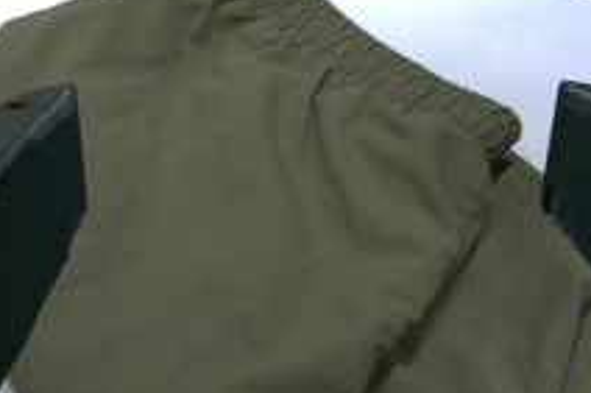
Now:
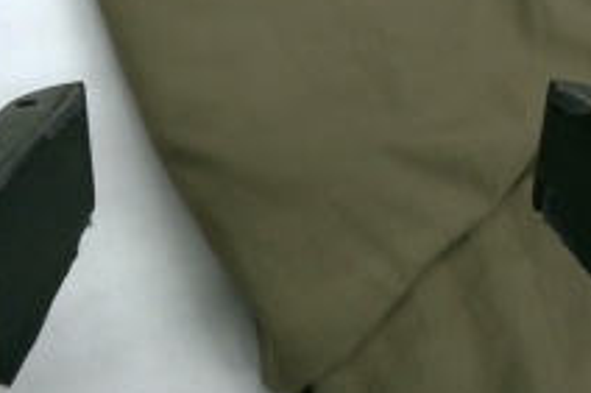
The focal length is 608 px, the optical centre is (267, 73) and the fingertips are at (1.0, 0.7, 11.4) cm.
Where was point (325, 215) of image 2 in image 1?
out of view
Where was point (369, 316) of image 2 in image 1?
out of view
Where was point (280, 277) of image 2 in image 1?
out of view
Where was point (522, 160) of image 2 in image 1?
[372, 358]
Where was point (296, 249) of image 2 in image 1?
out of view
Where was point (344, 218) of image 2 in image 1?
out of view
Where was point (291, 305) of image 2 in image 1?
out of view
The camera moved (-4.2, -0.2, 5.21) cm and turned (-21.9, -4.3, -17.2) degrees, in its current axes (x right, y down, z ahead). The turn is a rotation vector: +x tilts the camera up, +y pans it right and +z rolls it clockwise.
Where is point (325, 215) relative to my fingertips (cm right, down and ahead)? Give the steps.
In image 1: out of view, so can't triangulate
Depth by eye ≈ 16.6 cm
Right of the camera = (x - centre x) * depth / focal length = (325 - 267) * 16.6 / 608 = 1.6 cm
Down from the camera = (y - centre y) * depth / focal length = (215 - 73) * 16.6 / 608 = 3.9 cm
Offset = (right, down, depth) - fingertips = (1.6, 3.9, 16.6) - (1.0, 0.7, 11.4) = (0.6, 3.2, 5.2) cm
Between the fingers? no
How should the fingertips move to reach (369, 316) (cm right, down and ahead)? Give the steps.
In image 1: out of view, so can't triangulate
Depth by eye ≈ 15.4 cm
Right of the camera = (x - centre x) * depth / focal length = (369 - 267) * 15.4 / 608 = 2.6 cm
Down from the camera = (y - centre y) * depth / focal length = (316 - 73) * 15.4 / 608 = 6.2 cm
Offset = (right, down, depth) - fingertips = (2.6, 6.2, 15.4) - (1.0, 0.7, 11.4) = (1.6, 5.5, 4.0) cm
Between the fingers? no
